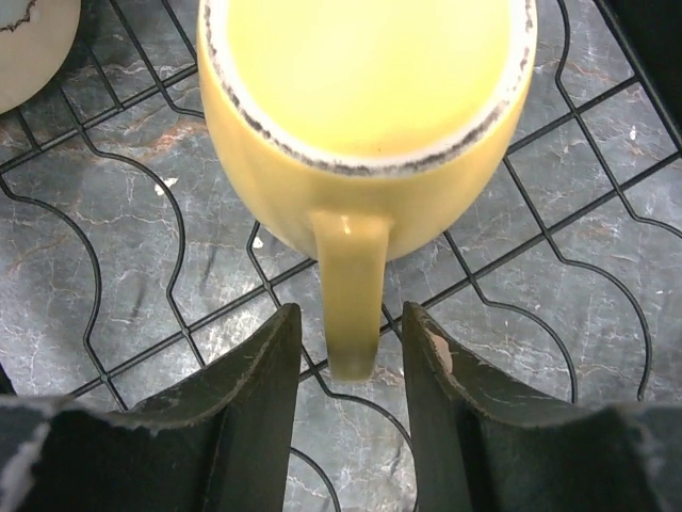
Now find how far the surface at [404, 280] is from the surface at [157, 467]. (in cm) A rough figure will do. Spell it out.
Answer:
sixteen centimetres
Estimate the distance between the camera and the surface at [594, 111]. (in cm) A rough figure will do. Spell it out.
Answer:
twenty-one centimetres
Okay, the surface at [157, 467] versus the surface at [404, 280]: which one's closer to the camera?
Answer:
the surface at [157, 467]
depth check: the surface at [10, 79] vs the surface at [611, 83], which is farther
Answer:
the surface at [611, 83]
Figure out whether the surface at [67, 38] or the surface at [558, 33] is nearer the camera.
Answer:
the surface at [67, 38]
